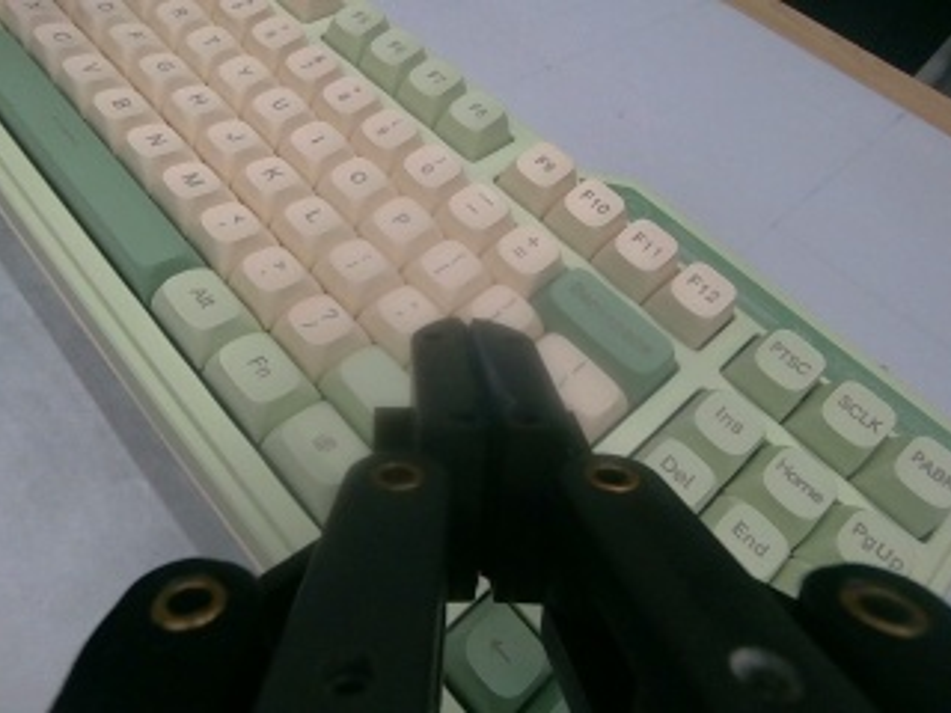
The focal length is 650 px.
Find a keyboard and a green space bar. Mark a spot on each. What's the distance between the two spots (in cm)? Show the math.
Keyboard: at (274, 194), depth ≈ 17.3 cm
Green space bar: at (147, 251), depth ≈ 15.7 cm
Offset across the image ≈ 3.3 cm
Depth offset = 17.3 − 15.7 = 1.6 cm
Straight-line distance = √(offset across the image² + depth offset²) = √(3.3² + 1.6²) = 3.7 cm
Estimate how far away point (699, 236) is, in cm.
19.1
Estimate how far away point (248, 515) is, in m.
0.133
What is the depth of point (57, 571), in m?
0.139
